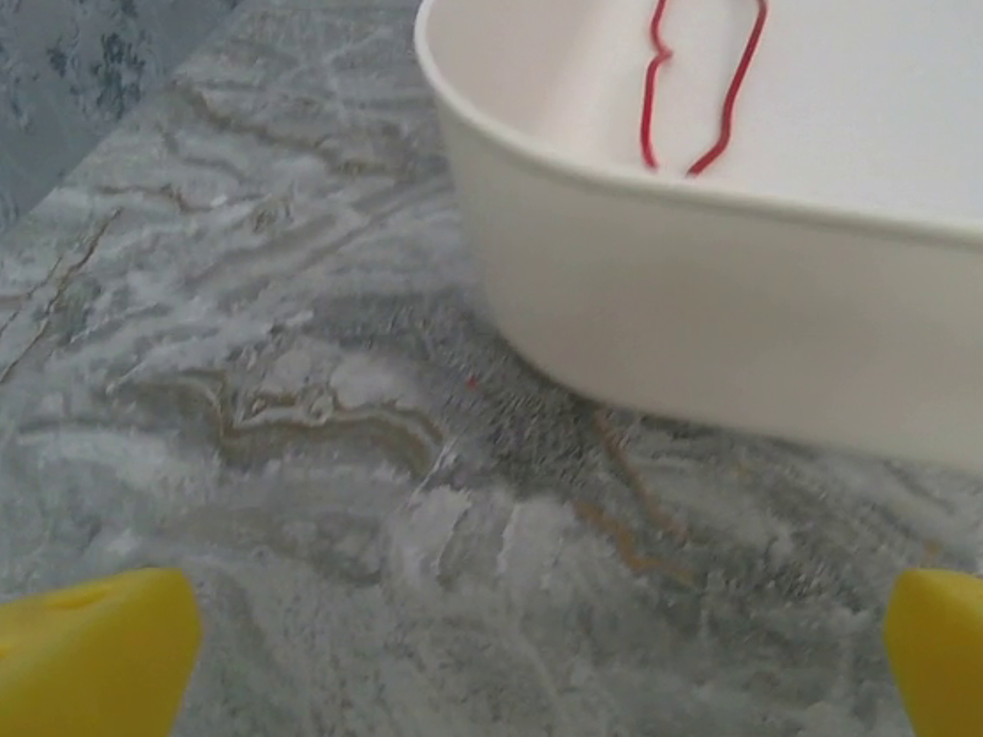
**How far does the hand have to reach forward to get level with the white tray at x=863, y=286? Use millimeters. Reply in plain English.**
Estimated 28 mm.

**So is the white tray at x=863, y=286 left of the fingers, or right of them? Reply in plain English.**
The white tray at x=863, y=286? right.

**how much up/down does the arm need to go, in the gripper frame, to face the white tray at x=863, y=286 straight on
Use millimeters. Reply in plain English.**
Jog 36 mm up.

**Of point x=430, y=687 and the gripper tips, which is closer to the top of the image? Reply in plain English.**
The gripper tips are nearer the top of the image than point x=430, y=687.

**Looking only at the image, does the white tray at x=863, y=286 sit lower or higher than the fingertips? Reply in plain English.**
The white tray at x=863, y=286 is higher in the image.

